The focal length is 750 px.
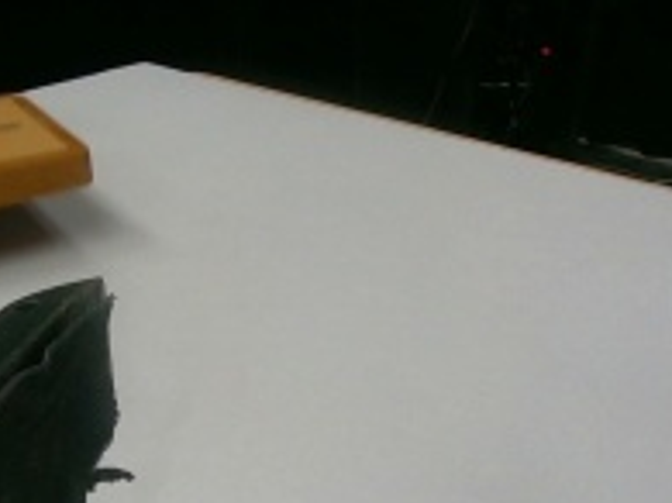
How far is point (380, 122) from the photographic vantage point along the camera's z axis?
1.983 ft

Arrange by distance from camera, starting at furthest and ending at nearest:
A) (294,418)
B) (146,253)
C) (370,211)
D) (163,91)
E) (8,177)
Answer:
(163,91) > (370,211) > (146,253) > (8,177) > (294,418)

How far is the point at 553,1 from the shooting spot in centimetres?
208.9

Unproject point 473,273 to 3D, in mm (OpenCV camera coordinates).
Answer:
(70, 12, 386)

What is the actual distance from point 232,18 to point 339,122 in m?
0.902

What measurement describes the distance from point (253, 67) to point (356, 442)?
135.3cm

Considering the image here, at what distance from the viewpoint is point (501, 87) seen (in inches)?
84.22

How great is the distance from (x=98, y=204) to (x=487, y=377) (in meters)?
0.266

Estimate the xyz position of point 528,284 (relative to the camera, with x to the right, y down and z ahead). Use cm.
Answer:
(9.6, 1.7, 37.7)

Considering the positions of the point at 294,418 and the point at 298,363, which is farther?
the point at 298,363

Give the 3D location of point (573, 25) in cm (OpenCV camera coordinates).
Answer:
(64.8, -61.5, 208.5)

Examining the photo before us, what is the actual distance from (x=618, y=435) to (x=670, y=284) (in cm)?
13.0

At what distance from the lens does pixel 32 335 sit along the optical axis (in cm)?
7.8

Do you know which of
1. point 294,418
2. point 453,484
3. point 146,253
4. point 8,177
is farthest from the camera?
point 146,253

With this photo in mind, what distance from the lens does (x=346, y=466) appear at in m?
0.262

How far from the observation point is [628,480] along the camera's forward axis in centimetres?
25.7

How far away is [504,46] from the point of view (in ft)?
7.018

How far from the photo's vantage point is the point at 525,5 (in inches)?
83.84

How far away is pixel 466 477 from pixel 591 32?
1522 millimetres

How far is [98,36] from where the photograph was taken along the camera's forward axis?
1.231 meters

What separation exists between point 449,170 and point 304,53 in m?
1.137

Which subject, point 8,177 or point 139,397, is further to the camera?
point 8,177

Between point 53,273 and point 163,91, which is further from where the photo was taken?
point 163,91
